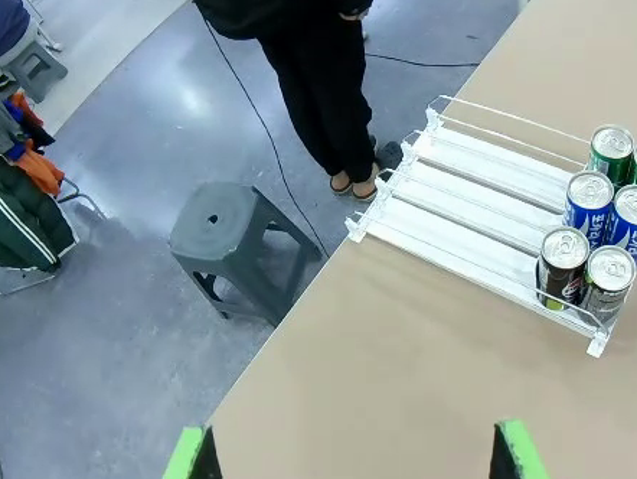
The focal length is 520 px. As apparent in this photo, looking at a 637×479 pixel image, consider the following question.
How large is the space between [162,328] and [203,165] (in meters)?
0.772

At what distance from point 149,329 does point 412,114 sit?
133.8 centimetres

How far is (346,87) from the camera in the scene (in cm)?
142.1

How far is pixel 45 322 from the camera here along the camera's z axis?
213.6 cm

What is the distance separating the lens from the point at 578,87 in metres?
0.747

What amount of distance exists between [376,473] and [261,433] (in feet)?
0.532

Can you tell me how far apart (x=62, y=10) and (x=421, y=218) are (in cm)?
486.5

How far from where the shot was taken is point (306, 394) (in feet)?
2.117

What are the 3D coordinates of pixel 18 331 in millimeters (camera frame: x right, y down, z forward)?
(-1451, 414, 2175)

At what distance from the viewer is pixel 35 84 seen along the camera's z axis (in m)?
3.308

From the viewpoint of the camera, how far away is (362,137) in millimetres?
1628

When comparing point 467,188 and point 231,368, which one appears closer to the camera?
point 467,188

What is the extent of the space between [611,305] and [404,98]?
67.63 inches

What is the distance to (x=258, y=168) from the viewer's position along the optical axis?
84.84 inches

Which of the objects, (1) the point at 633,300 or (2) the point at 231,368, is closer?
(1) the point at 633,300

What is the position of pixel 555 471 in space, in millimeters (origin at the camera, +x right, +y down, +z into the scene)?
(264, 258, 497)

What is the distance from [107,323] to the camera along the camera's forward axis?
1.998m

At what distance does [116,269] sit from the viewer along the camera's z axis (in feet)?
7.010

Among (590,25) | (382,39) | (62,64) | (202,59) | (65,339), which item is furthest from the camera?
(62,64)

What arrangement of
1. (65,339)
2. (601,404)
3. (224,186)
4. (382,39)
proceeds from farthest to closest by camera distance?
(382,39) → (65,339) → (224,186) → (601,404)

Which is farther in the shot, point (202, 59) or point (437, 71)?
point (202, 59)

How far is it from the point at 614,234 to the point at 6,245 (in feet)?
7.001

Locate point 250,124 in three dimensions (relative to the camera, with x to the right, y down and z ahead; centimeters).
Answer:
(-31.4, -52.1, 230.8)
